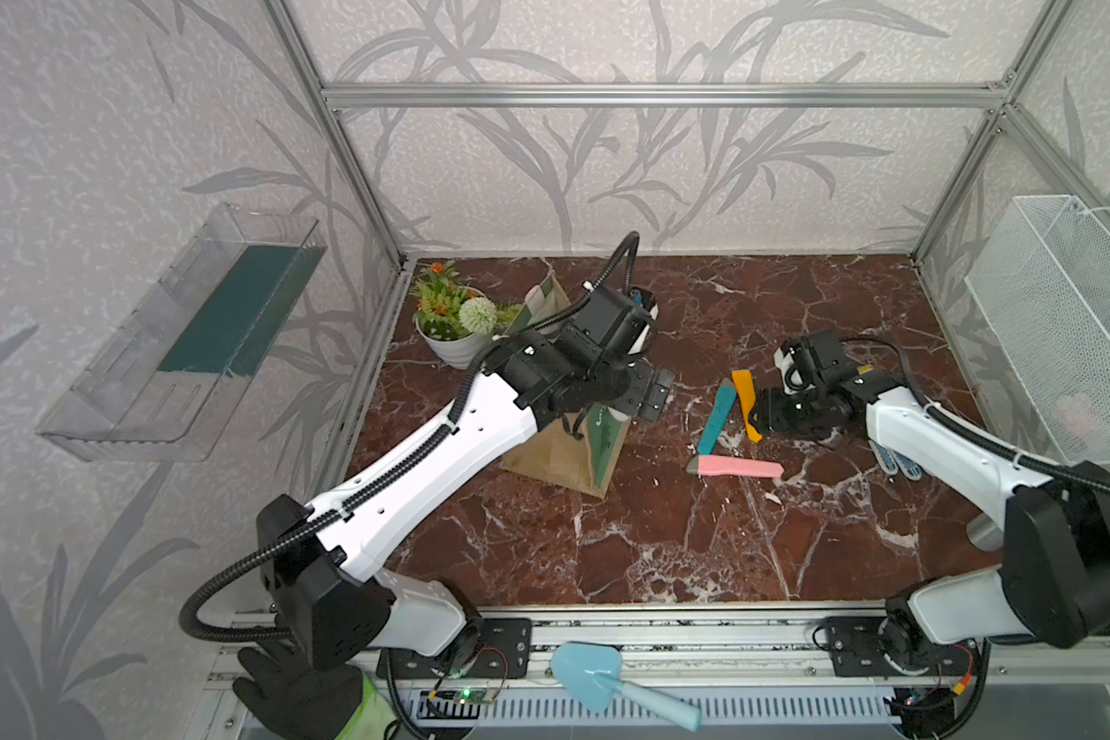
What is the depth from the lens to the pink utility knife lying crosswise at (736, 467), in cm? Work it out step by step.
Edge pixels: (689, 463), (782, 471)
Real size ≈ 15.4 cm
Size in pixels = sqrt((782 - 689)^2 + (471 - 463)^2) = 93 px
Focal length ≈ 550 px
Distance from the camera = focal length * real size / size in pixels = 550 * 15.4 / 93 = 91.1 cm
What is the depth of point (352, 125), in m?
1.01
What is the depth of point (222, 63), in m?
0.76
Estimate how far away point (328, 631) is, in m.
0.41
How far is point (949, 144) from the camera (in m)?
1.07
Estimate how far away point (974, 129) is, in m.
1.04
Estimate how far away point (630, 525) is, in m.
0.86
